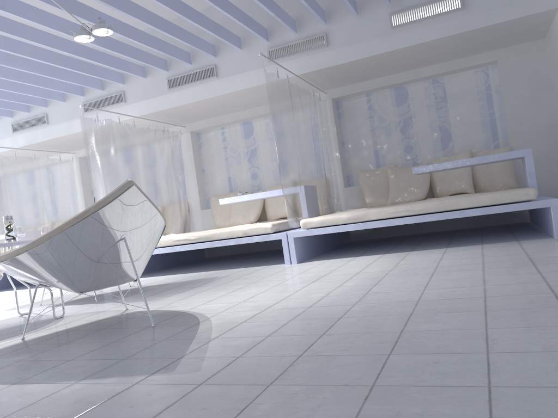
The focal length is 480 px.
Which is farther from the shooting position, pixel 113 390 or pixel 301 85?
pixel 301 85

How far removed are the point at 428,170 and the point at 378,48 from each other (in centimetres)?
142

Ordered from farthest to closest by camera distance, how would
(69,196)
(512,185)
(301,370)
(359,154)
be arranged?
(69,196), (359,154), (512,185), (301,370)

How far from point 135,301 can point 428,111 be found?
4322mm

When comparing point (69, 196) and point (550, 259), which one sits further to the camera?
point (69, 196)

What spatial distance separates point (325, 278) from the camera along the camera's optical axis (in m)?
3.25

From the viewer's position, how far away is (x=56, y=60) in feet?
17.5

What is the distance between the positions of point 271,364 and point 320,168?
428 cm

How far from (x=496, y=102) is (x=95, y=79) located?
16.6ft

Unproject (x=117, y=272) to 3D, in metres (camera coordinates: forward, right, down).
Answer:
(2.61, -0.87, 0.34)

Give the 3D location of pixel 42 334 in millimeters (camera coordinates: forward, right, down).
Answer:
(2641, -1294, 689)

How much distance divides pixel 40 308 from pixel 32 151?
4.55 m

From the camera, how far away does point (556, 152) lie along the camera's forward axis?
17.6 ft

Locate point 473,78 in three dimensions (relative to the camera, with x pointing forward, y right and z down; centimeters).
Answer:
(584, 235, -158)

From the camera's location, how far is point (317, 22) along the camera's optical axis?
5320 millimetres

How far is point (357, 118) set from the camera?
6.40 meters

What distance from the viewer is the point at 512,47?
5.49 metres

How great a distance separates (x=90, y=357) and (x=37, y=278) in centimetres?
74

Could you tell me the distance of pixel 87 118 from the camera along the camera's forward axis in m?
5.38

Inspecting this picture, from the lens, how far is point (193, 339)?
2.03m

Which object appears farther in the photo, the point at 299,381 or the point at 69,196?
the point at 69,196

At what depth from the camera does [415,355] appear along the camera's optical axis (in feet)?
4.68

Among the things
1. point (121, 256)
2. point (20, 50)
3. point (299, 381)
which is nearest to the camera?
point (299, 381)
